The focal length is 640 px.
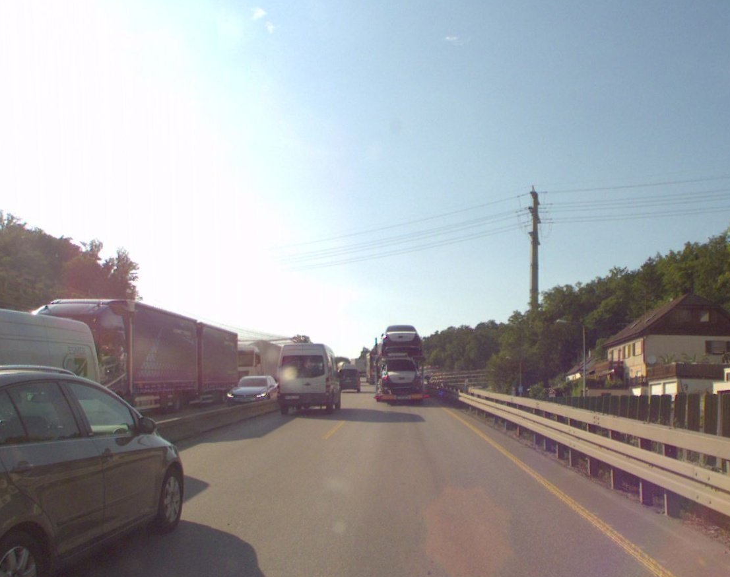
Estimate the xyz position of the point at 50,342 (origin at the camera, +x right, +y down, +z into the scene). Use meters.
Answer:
(-5.43, 0.95, 11.29)

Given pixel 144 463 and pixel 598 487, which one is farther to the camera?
pixel 598 487

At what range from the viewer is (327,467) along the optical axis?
10.1 m

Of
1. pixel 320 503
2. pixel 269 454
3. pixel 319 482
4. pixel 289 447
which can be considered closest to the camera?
pixel 320 503

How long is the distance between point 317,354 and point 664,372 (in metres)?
36.5

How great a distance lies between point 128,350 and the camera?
69.9ft

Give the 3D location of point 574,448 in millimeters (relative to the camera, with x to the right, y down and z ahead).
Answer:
(3383, 2538, 9940)

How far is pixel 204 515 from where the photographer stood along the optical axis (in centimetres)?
678

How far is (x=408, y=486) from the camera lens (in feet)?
26.9

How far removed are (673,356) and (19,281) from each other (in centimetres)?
4426

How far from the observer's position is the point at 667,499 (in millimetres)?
6333

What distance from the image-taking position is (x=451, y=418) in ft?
66.8

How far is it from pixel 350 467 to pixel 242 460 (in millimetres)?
2249

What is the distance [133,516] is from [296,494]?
291cm

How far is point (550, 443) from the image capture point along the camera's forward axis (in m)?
12.0

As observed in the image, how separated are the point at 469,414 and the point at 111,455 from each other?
18.8m

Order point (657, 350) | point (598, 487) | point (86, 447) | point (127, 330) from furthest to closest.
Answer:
point (657, 350), point (127, 330), point (598, 487), point (86, 447)

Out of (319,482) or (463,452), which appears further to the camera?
(463,452)

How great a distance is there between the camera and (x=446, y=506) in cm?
684

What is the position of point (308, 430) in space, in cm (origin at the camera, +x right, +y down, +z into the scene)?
(-149, 376, 1685)

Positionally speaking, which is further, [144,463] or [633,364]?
[633,364]

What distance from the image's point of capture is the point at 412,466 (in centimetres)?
998

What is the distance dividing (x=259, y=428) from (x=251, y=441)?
11.4ft
